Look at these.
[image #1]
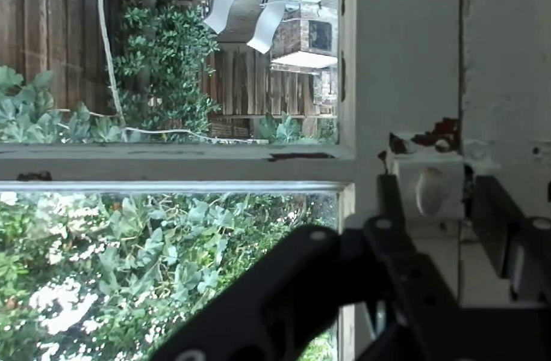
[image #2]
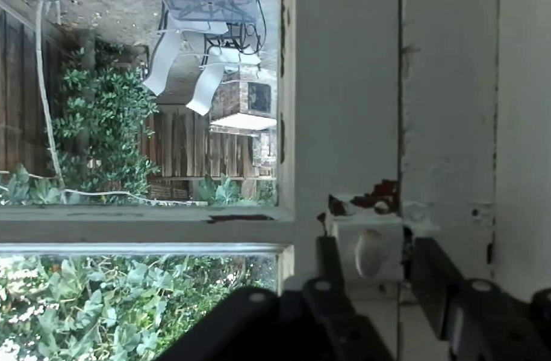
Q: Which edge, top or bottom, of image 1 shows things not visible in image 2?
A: Bottom.
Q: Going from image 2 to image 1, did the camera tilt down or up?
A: Down.
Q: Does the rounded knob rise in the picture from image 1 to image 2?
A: No.
